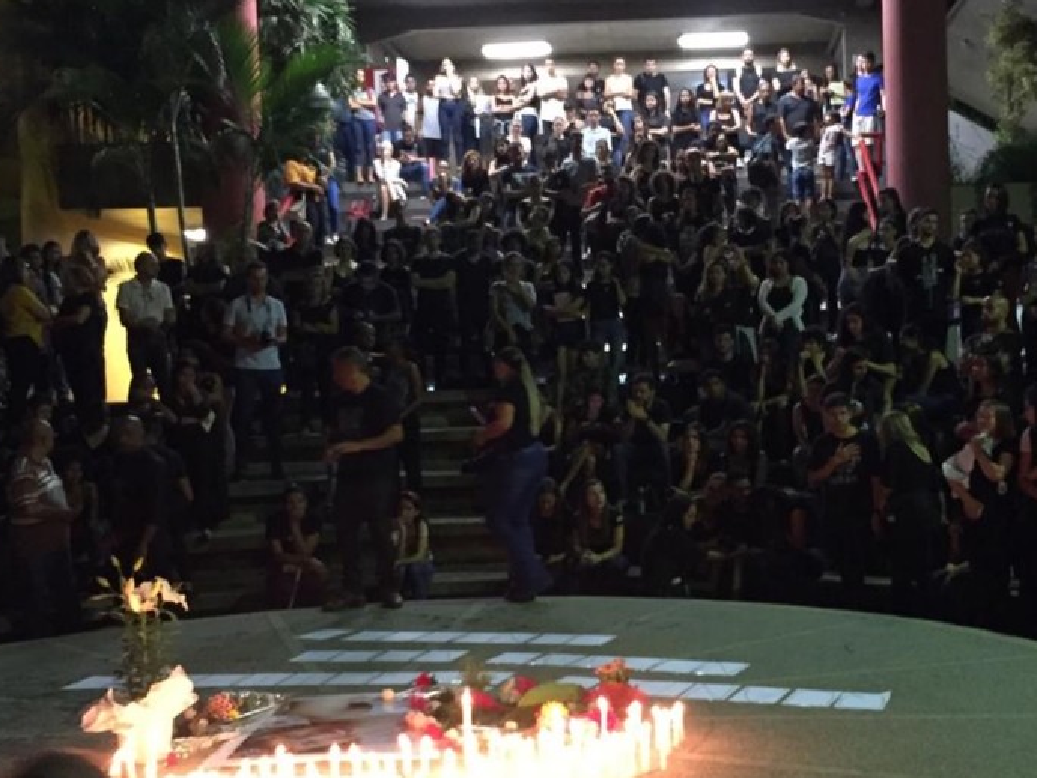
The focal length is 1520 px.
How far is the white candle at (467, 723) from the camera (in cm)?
652.0
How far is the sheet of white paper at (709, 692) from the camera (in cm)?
799.6
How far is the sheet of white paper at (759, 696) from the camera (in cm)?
790.2
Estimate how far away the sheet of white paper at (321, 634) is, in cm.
1000.8
